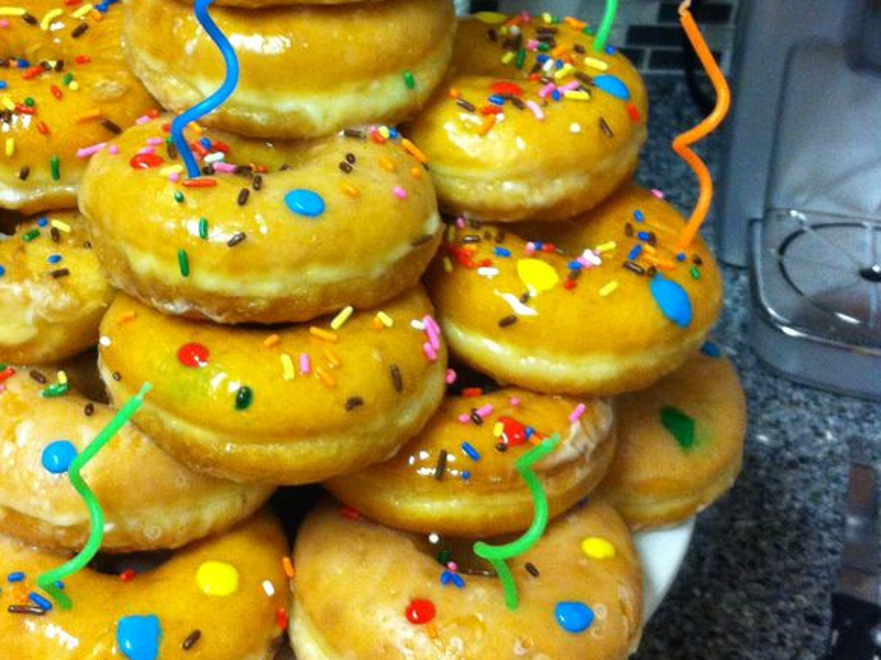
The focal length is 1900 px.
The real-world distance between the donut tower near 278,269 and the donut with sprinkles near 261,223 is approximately 0.013 metres.
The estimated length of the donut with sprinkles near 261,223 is 0.095 metres.
